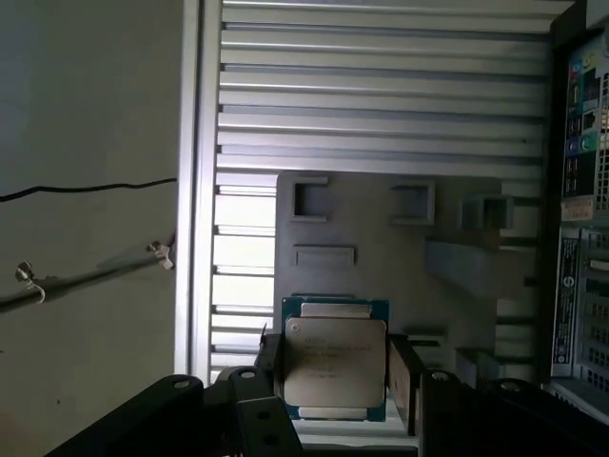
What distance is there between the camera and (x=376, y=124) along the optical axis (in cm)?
36.5

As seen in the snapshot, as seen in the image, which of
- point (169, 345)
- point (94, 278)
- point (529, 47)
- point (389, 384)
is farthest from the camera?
point (169, 345)

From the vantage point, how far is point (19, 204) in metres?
1.210

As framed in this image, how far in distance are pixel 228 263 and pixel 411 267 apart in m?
0.178

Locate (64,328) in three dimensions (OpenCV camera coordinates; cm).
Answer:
(-78.9, 31.3, 121.8)

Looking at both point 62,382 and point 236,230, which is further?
point 62,382

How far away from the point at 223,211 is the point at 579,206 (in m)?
0.323

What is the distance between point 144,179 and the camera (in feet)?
3.934

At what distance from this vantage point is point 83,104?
3.916 ft

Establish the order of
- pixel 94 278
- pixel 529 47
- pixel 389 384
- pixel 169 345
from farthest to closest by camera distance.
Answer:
pixel 169 345 → pixel 94 278 → pixel 529 47 → pixel 389 384

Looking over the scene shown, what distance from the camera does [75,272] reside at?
121.1cm

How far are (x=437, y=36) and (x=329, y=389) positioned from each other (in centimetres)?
34.7

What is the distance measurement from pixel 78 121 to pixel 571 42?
1.312 m

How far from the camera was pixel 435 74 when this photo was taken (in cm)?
36.2

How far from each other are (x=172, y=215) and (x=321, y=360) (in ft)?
3.718

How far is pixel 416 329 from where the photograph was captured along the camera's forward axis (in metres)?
0.366

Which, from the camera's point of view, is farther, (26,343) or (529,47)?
(26,343)

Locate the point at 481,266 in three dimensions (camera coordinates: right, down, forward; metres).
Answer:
(0.106, 0.020, 0.227)

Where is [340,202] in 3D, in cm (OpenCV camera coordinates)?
(3.3, -3.0, 36.2)

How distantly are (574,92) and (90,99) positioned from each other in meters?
1.301

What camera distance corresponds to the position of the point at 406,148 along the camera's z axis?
14.39 inches

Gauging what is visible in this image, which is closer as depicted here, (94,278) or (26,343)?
(94,278)

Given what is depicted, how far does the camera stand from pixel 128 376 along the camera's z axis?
1.220m
